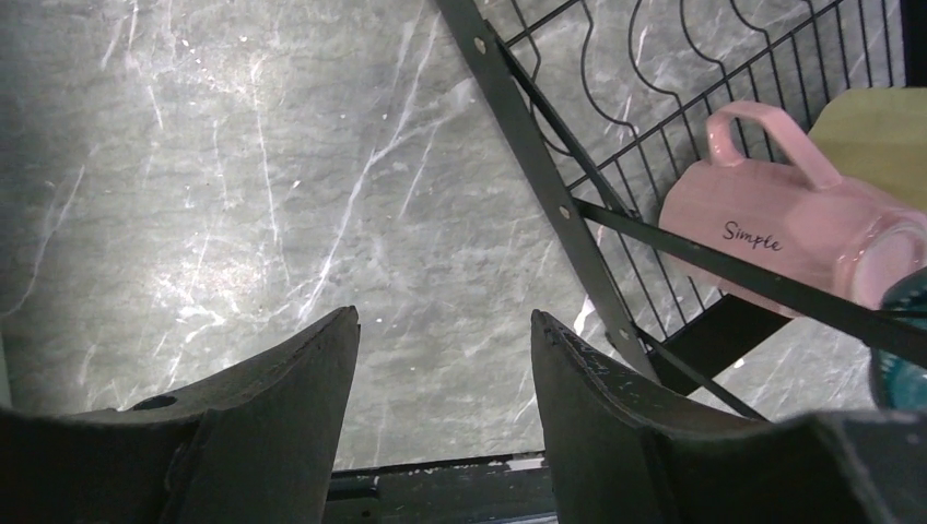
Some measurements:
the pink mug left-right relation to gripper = Right
